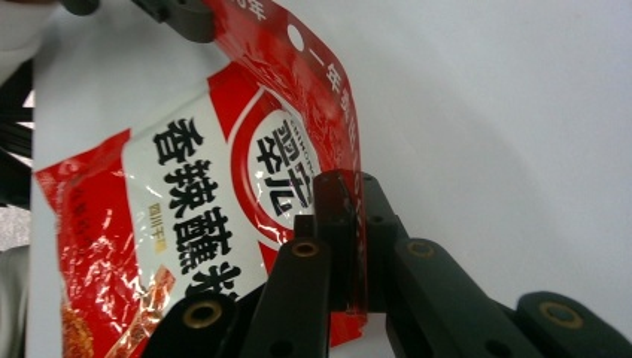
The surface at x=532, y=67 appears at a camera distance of 5.2 inches.
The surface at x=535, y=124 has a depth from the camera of 5.0 inches.
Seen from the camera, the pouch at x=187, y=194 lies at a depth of 6.4 inches.
